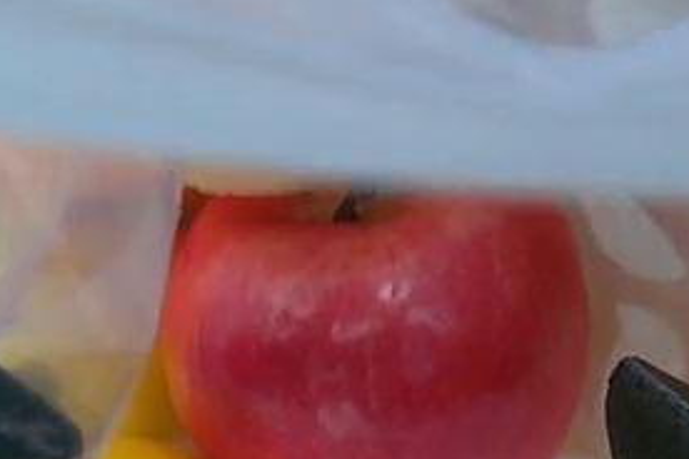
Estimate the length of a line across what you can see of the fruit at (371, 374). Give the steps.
True size: about 7.5 cm
Endpoints: (167, 371), (584, 378)
Size in pixels = sqrt((584 - 167)^2 + (378 - 371)^2) = 417 px
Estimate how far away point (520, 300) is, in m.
0.16
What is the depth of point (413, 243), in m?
0.16
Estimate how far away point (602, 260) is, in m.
0.22
